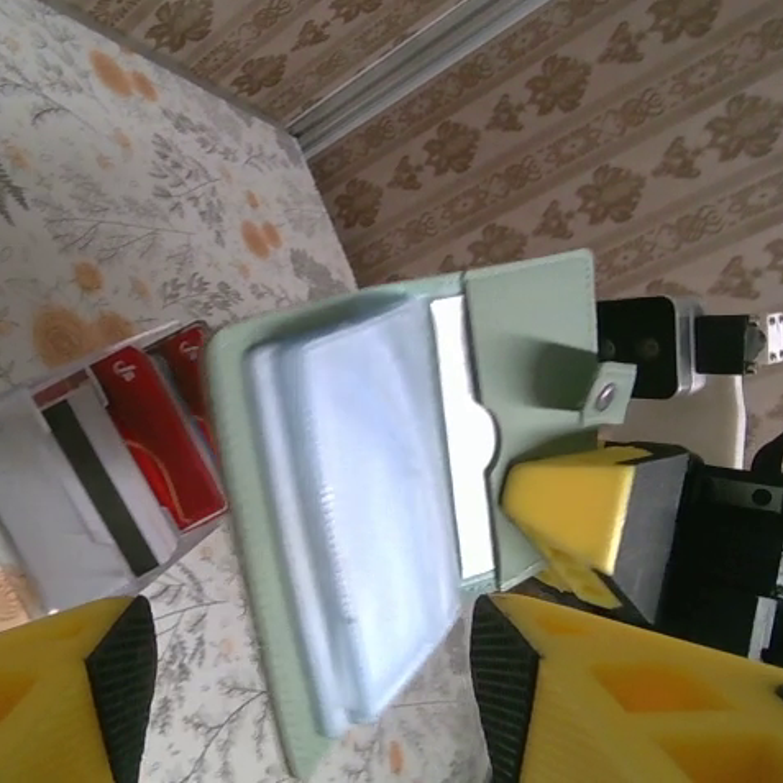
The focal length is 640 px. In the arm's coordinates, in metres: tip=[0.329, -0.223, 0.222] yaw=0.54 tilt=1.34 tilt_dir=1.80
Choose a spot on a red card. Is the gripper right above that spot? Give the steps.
Red card: at (148, 417)
Spot straight below the gripper: left of the picture
Gap right in the picture ~ 0.067 m
Gap up in the picture ~ 0.156 m
Picture right, in the arm's axes = (cos(yaw), sin(yaw)) = (cos(0.54), sin(0.54)) = (0.858, 0.514)
Picture up, in the arm's axes = (-sin(yaw), cos(yaw)) = (-0.514, 0.858)
Move = gap right * picture right + gap up * picture up = 0.067 * (0.858, 0.514) + 0.156 * (-0.514, 0.858) = (-0.023, 0.168) m
Goal = tip + move = (0.329, -0.223) + (-0.023, 0.168) = (0.306, -0.055) m
Distance to move = sqrt((-0.023)**2 + 0.168**2) = 0.170 m
Lined up (within 0.02 m)? 0.170 >= 0.02, so no
